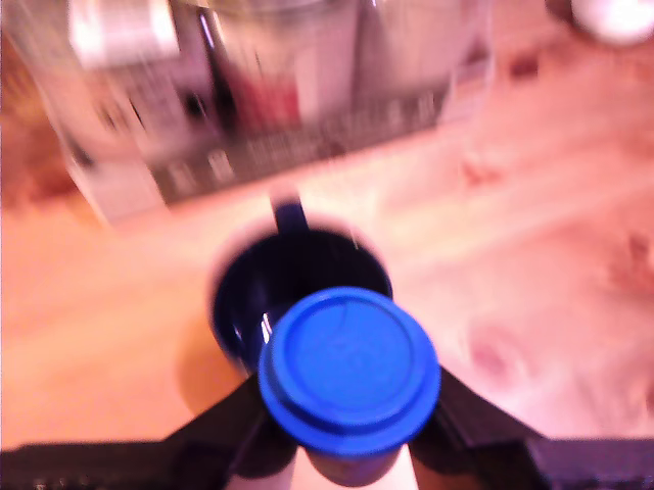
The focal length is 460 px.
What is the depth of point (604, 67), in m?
0.441
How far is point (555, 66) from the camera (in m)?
0.438
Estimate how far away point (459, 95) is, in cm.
36.7
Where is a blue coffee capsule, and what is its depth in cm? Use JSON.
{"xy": [347, 370], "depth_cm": 8.2}
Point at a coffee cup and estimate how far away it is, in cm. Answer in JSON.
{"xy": [254, 297], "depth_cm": 26.3}
